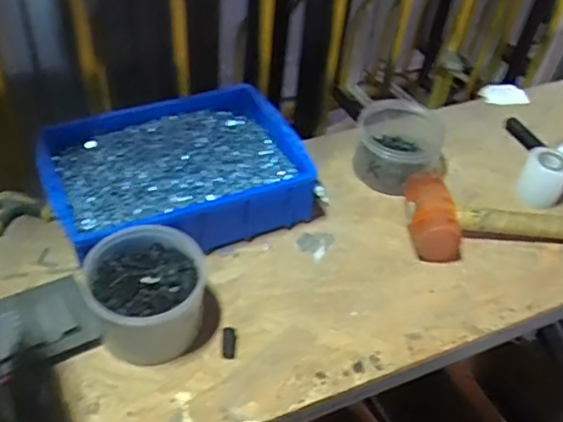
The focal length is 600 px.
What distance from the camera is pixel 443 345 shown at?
0.650 m

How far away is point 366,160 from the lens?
788mm

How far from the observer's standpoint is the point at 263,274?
70.9cm

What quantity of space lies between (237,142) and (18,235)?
0.962ft

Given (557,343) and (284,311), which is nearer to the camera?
(284,311)

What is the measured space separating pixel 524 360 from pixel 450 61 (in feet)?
1.943

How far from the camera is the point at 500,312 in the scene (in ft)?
2.251

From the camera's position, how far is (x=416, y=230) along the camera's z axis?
72.3 cm

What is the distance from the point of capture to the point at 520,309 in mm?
689

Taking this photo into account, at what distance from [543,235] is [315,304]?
30.8cm

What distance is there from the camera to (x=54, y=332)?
23.90 inches

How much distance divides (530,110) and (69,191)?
71.2cm

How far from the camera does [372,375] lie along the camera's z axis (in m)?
0.623

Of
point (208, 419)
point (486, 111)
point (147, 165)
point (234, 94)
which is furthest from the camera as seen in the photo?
point (486, 111)

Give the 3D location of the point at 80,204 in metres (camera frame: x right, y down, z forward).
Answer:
(-0.223, -0.007, 0.667)

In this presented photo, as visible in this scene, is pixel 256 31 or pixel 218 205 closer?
pixel 218 205

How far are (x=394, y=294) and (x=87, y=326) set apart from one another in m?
0.339

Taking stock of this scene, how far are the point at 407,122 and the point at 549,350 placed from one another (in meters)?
0.549

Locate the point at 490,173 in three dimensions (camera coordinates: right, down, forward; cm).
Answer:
(29.4, -5.3, 84.8)

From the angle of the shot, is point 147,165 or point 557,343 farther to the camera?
point 557,343

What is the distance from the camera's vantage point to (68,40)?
0.890 meters

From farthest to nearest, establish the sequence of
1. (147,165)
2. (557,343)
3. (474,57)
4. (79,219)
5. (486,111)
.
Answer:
(474,57) → (557,343) → (486,111) → (147,165) → (79,219)

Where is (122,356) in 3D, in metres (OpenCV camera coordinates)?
(-0.161, 0.147, 0.608)
